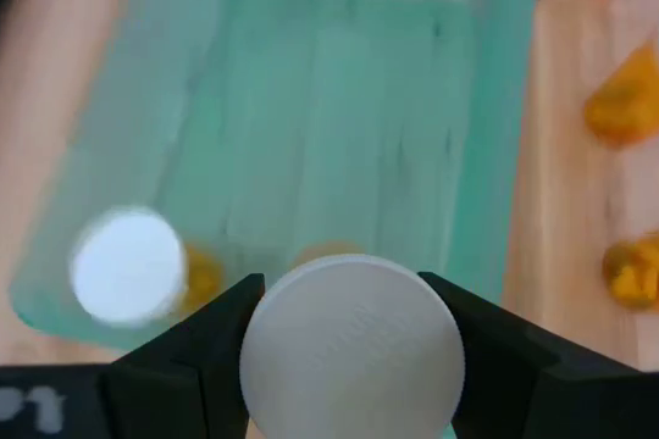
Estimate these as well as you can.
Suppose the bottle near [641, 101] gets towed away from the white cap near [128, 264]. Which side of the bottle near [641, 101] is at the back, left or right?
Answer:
Left
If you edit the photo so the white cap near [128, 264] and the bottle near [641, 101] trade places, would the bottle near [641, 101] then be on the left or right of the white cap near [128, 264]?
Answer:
Left
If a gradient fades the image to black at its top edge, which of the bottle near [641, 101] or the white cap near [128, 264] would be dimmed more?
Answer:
The bottle
